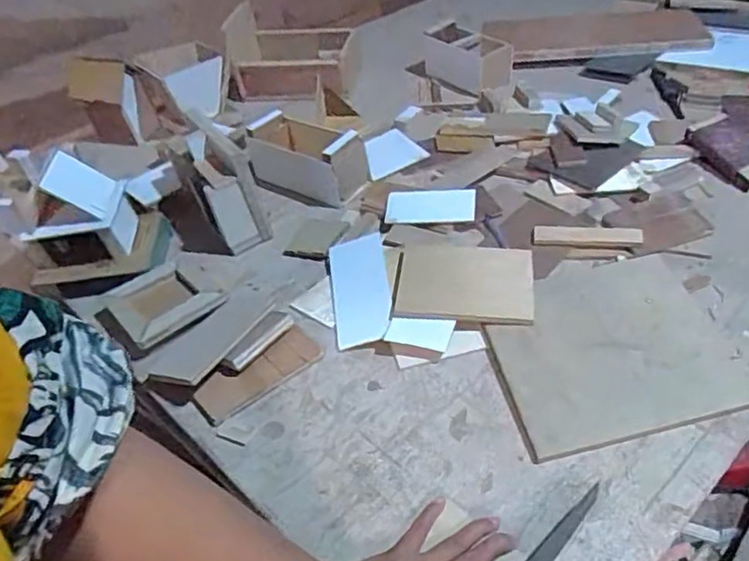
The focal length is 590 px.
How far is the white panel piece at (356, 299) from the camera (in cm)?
71.2
